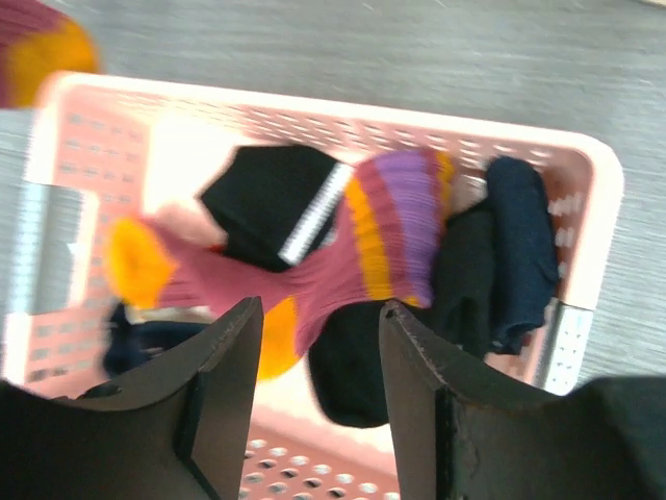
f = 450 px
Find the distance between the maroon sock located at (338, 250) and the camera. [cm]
21.0
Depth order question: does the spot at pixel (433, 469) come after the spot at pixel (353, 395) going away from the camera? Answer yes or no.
no
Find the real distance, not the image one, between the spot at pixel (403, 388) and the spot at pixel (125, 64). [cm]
34.1
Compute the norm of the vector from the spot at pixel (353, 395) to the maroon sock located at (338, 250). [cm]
9.4
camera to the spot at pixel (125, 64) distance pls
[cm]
34.0
